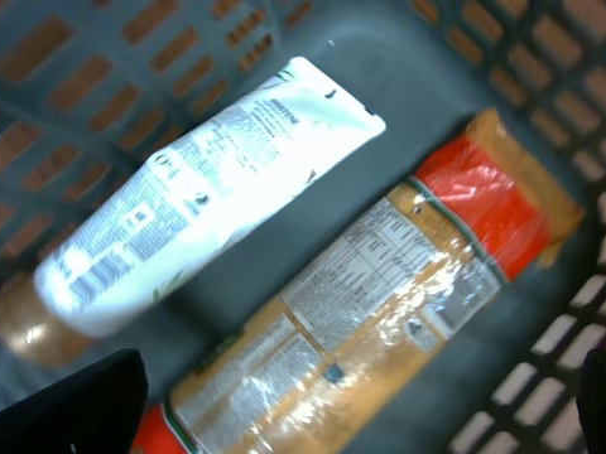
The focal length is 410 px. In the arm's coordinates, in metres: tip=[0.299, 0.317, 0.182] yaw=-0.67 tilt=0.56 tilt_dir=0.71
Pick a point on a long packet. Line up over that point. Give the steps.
Long packet: pixel (342, 338)
Spot straight below the gripper: (326, 313)
Error right in the picture ≈ 0.008 m
Error up in the picture ≈ -0.013 m
Picture right, in the arm's axes = (cos(yaw), sin(yaw)) = (cos(-0.67), sin(-0.67)) = (0.784, -0.621)
Picture up, in the arm's axes = (-sin(yaw), cos(yaw)) = (0.621, 0.784)
Move = error right × picture right + error up × picture up = 0.008 × (0.784, -0.621) + (-0.013) × (0.621, 0.784) = (-0.002, -0.015) m
New position = tip + move = (0.299, 0.317) + (-0.002, -0.015) = (0.297, 0.302) m
Distance to move = √((-0.002)² + (-0.015)²) = 0.015 m
Lined up before moving (within 0.02 m)? 0.015 < 0.02, so yes
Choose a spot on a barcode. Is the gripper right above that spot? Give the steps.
Barcode: pixel (111, 266)
Spot straight below the gripper: (326, 313)
Error right in the picture ≈ -0.102 m
Error up in the picture ≈ 0.024 m
Picture right, in the arm's axes = (cos(yaw), sin(yaw)) = (cos(-0.67), sin(-0.67)) = (0.784, -0.621)
Picture up, in the arm's axes = (-sin(yaw), cos(yaw)) = (0.621, 0.784)
Move = error right × picture right + error up × picture up = -0.102 × (0.784, -0.621) + 0.024 × (0.621, 0.784) = (-0.065, 0.082) m
New position = tip + move = (0.299, 0.317) + (-0.065, 0.082) = (0.234, 0.399) m
Distance to move = √((-0.065)² + 0.082²) = 0.105 m
Lined up (within 0.02 m)? 0.105 ≥ 0.02, so no
